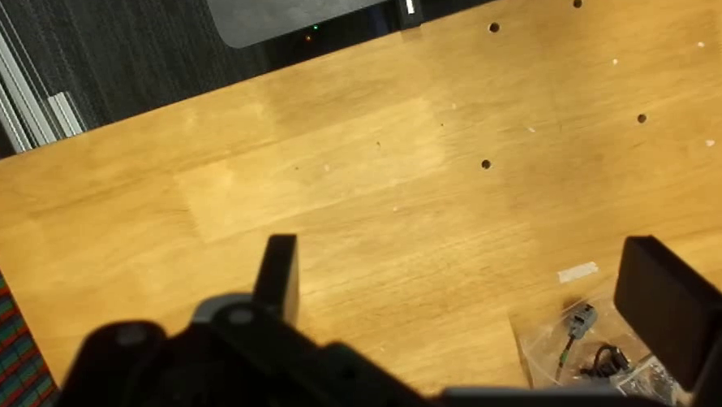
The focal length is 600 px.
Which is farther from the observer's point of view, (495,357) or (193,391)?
(495,357)

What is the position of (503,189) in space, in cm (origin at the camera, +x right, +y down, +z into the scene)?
(14.7, -1.4, 61.6)

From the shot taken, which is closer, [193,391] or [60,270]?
[193,391]

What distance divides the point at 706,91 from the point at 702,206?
11.8cm

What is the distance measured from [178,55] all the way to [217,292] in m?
0.82

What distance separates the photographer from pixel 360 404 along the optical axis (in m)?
0.08

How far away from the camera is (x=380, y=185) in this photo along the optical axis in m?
0.62

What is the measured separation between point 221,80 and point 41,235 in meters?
0.76

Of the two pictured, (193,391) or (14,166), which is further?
(14,166)

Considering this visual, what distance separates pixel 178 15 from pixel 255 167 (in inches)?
32.13

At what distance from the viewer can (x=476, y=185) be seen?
61.5cm

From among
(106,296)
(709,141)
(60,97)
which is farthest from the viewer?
(60,97)

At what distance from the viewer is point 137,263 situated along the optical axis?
2.095 ft

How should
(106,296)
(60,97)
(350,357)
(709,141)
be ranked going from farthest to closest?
1. (60,97)
2. (106,296)
3. (709,141)
4. (350,357)

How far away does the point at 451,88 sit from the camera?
0.59 metres

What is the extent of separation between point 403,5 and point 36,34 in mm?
1055

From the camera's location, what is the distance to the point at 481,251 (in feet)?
2.07

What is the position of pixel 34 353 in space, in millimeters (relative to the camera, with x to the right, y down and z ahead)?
(-621, 286, 1127)

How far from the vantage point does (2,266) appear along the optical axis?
2.093ft

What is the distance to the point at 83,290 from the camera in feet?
2.12

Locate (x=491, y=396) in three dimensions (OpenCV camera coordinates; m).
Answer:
(0.021, 0.031, 0.097)

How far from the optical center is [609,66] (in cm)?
58.8

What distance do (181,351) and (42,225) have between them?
1.973 ft
